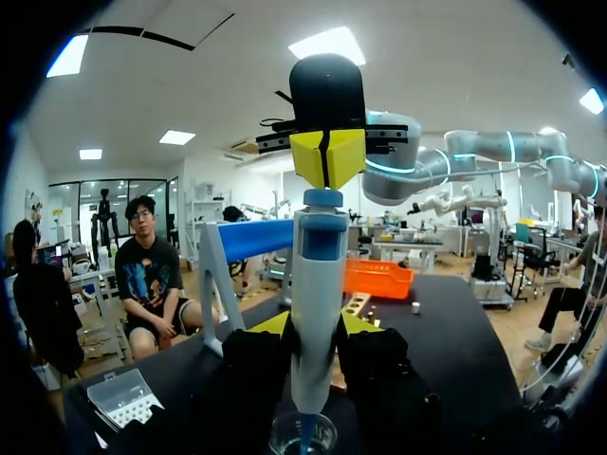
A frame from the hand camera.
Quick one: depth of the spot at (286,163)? 539.4 centimetres
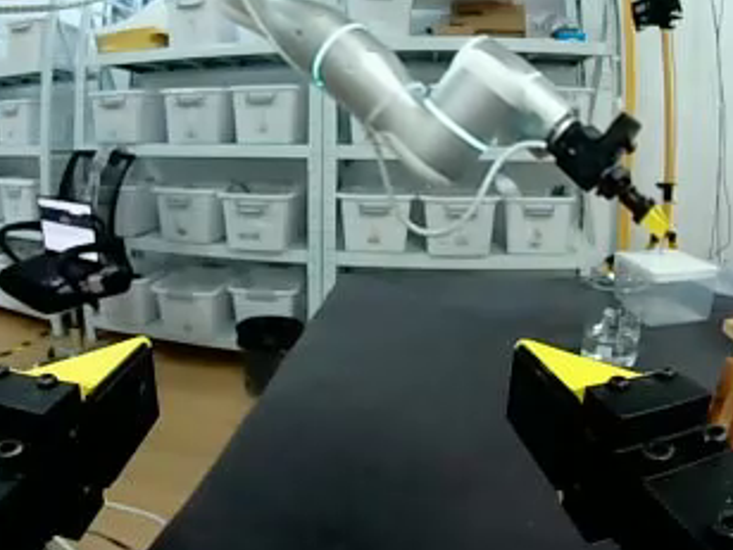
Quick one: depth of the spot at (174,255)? 243.2 centimetres
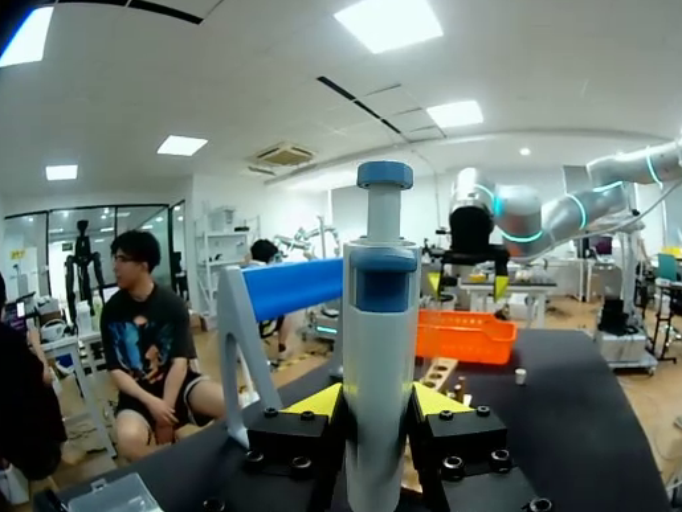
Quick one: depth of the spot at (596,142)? 251.9 centimetres
